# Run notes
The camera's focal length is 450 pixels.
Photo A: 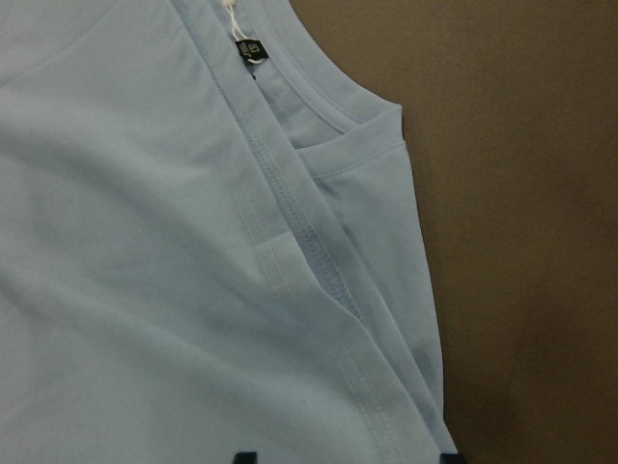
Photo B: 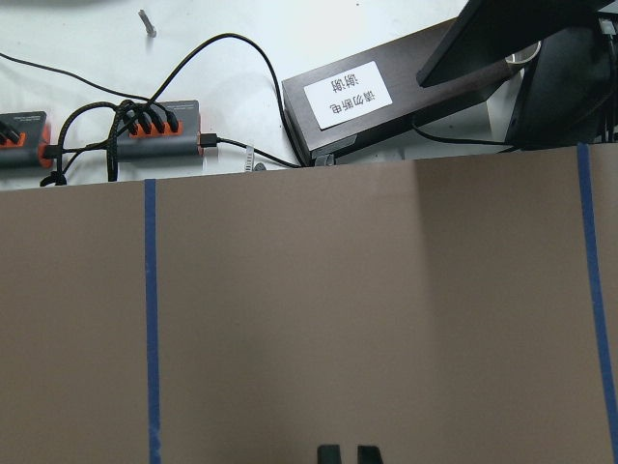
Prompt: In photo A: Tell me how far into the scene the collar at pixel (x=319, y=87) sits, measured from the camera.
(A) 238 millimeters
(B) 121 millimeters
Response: A

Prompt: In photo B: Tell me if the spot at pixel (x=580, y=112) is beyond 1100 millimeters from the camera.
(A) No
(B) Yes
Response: A

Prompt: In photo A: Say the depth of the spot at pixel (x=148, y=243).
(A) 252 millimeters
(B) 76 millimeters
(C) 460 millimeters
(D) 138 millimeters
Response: A

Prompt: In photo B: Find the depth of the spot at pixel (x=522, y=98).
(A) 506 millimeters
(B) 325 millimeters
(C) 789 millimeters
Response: A

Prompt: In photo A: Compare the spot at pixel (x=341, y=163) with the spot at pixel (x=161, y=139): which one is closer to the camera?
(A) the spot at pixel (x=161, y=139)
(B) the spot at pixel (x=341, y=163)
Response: B

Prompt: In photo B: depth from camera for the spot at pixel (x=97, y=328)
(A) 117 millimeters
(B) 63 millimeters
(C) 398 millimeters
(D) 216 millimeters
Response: C

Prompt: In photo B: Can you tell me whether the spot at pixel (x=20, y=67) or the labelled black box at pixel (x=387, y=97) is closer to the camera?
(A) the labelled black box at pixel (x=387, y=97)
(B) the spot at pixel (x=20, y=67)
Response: A

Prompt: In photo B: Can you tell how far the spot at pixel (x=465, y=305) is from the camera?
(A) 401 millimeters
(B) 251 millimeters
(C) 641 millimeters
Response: A

